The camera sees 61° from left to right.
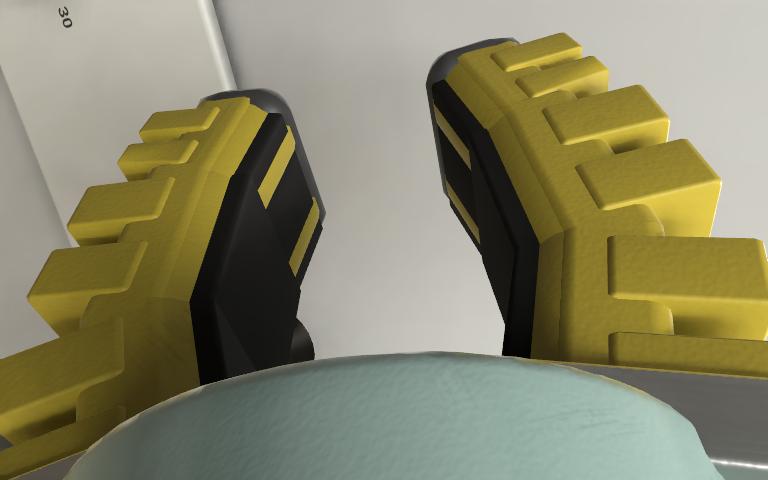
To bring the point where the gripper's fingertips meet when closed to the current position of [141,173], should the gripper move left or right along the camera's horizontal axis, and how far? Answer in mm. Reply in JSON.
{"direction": "left", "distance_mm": 38}

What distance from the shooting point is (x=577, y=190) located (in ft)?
0.26

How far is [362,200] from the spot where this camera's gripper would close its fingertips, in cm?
12.0

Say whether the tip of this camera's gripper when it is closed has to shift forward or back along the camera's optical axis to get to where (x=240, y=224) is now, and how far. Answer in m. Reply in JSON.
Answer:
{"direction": "back", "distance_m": 0.024}

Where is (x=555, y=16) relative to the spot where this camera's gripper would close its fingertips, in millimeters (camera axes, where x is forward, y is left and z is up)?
(68, -51, 52)

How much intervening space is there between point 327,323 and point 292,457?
0.23m

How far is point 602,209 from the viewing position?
3.03 inches

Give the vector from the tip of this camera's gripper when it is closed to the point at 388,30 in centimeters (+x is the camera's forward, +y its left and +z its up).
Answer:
(9.1, -0.3, 5.5)

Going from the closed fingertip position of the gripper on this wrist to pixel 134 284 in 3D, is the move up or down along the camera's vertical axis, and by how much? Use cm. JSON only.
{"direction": "down", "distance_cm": 1.8}

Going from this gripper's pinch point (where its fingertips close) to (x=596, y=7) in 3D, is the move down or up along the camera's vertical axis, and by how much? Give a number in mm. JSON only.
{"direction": "up", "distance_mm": 53}

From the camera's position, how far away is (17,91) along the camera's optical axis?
283mm

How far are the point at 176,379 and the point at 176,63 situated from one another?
19.4 cm

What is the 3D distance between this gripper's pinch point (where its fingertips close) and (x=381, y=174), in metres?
0.11

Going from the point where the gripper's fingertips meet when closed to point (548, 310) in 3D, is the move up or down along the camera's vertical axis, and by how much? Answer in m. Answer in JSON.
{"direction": "down", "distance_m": 0.020}

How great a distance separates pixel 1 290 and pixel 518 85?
35.4cm

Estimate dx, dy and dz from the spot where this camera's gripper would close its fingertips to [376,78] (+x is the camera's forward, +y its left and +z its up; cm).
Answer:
(9.9, 0.0, 4.2)

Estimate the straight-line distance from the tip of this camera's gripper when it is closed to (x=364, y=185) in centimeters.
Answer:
11.7

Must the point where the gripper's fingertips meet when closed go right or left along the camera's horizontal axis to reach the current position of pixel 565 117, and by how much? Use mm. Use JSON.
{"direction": "right", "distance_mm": 27}

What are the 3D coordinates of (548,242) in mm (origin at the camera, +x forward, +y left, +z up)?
(77, -20, 0)

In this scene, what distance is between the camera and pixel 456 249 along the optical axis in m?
0.23
